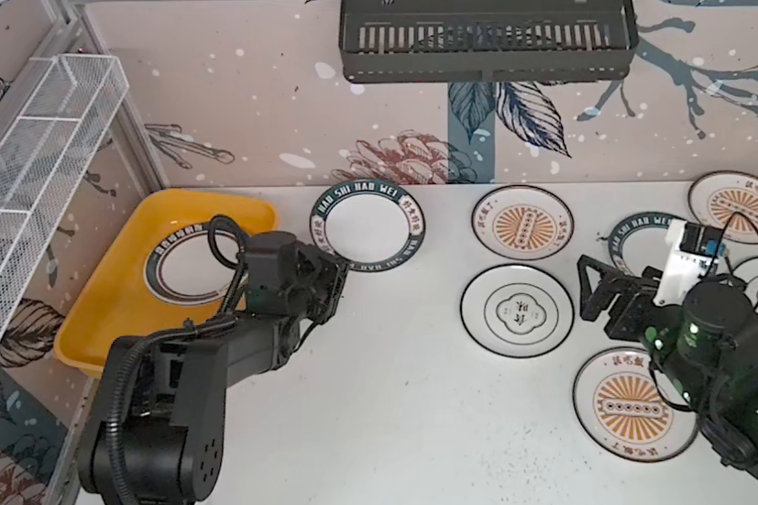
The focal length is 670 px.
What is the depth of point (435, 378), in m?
0.988
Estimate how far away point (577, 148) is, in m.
1.210
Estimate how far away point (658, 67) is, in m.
1.087
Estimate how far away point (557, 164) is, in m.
1.235
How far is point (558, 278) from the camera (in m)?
1.091
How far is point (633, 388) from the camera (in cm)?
96.7
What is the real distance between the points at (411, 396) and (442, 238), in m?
0.300
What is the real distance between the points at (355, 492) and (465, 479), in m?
0.147
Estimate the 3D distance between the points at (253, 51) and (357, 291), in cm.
41.5
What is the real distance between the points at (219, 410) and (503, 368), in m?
0.522
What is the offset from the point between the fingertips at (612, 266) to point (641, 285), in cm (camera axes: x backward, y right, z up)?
10.4, 0.3, -1.7
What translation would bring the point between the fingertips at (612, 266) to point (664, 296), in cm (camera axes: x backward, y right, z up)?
9.9, 2.8, -2.8
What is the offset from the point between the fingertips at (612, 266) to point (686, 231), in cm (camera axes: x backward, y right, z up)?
10.9, 4.7, 3.8
